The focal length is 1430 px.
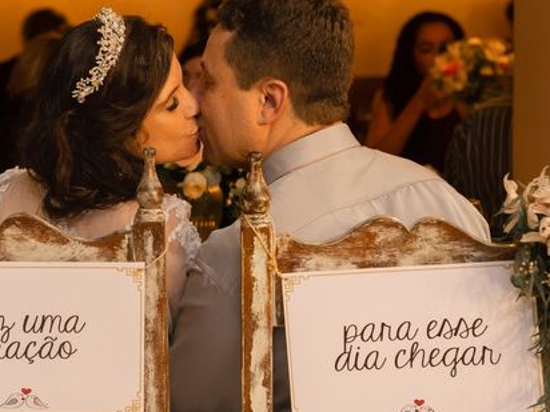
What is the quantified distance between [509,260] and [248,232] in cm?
40

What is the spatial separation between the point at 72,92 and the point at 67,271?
764 mm

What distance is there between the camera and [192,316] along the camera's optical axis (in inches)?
95.0

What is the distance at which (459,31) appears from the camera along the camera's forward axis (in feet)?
21.6

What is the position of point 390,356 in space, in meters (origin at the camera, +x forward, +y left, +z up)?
(2.17, -0.17, -0.23)

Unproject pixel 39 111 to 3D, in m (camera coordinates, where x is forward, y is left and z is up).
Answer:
(2.89, 0.48, 0.19)

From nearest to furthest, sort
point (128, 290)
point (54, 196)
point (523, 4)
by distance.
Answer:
point (128, 290) < point (54, 196) < point (523, 4)

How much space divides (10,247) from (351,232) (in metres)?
0.52

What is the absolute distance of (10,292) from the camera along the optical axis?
7.02 feet

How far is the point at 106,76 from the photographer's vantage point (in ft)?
9.21

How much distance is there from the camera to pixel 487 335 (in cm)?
220

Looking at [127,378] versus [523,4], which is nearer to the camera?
[127,378]

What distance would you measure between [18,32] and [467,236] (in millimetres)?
7288

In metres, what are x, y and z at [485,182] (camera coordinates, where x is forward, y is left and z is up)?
(4.57, -0.67, 0.08)

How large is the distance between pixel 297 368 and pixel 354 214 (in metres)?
0.38

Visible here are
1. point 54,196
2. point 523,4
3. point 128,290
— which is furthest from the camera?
point 523,4

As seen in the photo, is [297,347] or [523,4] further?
[523,4]

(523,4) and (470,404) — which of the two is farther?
(523,4)

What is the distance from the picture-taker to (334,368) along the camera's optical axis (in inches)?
85.2

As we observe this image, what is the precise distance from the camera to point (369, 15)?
360 inches

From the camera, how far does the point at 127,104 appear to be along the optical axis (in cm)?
284

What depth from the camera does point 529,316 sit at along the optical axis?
2201mm

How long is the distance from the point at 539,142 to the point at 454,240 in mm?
1322
